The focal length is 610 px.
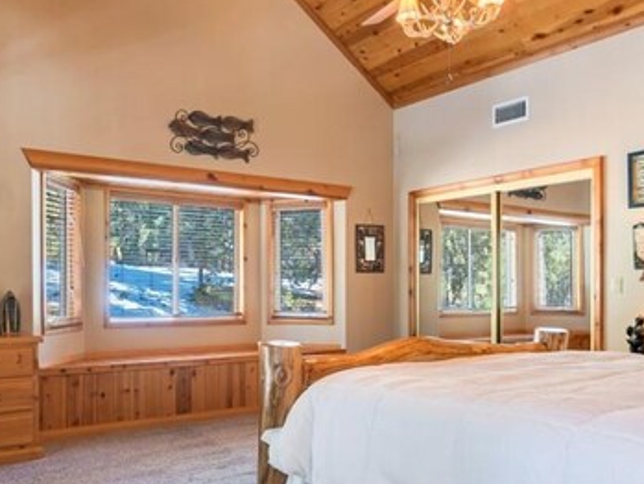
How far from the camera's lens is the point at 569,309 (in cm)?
539

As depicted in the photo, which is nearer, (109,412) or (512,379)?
(512,379)

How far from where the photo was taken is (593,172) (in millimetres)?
5174

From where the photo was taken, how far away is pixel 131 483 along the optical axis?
11.4 feet

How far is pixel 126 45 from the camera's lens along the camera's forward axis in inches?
194

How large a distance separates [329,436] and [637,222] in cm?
370

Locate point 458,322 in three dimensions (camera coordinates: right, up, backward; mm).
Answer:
(1325, -811, -6277)

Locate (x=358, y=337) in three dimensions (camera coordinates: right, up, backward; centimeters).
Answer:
(36, -98, -630)

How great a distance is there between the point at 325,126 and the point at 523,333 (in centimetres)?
269

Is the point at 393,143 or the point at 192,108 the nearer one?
the point at 192,108

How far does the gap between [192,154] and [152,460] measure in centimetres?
259

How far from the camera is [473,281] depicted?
620 centimetres

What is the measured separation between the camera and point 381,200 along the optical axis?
659 cm

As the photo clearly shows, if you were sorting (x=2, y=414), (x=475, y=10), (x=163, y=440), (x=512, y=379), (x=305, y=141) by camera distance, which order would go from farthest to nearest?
1. (x=305, y=141)
2. (x=163, y=440)
3. (x=2, y=414)
4. (x=475, y=10)
5. (x=512, y=379)

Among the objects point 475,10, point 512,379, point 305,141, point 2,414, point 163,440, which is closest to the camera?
point 512,379

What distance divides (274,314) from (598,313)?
3.08m

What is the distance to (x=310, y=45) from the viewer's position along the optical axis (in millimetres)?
6162

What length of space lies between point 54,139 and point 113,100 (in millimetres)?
596

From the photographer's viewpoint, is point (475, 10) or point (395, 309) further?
point (395, 309)

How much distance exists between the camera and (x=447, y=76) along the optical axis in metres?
6.20

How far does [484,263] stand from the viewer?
6109mm

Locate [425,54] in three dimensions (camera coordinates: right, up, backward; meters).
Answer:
(0.91, 1.70, -6.03)

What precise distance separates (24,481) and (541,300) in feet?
14.5
